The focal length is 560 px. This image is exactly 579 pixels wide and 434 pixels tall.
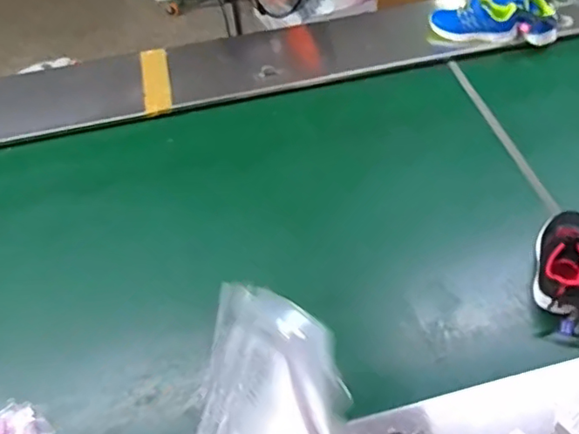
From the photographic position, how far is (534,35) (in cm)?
126.4

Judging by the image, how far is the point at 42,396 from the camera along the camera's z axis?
0.874 meters

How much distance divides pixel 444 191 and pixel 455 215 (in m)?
0.065

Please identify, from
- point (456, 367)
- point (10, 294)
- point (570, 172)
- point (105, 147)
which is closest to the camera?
point (456, 367)

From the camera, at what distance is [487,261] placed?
94.8 centimetres

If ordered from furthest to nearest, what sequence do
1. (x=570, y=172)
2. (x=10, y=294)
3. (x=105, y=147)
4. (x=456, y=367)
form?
(x=105, y=147) → (x=570, y=172) → (x=10, y=294) → (x=456, y=367)

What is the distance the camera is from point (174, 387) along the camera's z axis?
87.9cm

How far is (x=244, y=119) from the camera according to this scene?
123.5cm

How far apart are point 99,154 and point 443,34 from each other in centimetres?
80.9

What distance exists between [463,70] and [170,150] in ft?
2.191

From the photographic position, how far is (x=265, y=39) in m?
1.508

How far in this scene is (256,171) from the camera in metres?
1.194

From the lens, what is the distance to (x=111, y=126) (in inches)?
49.86

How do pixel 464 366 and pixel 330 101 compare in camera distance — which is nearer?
pixel 464 366

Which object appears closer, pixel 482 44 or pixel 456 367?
pixel 456 367

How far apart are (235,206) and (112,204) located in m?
0.239

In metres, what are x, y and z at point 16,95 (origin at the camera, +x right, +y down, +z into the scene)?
(-0.632, -0.282, 1.348)

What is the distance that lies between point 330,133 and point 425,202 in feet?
0.869

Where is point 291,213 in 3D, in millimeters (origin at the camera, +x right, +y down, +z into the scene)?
(5, -8, 1162)

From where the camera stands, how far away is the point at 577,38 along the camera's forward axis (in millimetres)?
1308

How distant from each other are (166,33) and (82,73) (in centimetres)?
147.9

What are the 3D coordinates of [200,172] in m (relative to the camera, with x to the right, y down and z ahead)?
(-0.185, -0.092, 1.183)

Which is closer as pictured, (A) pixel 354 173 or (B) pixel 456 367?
(B) pixel 456 367
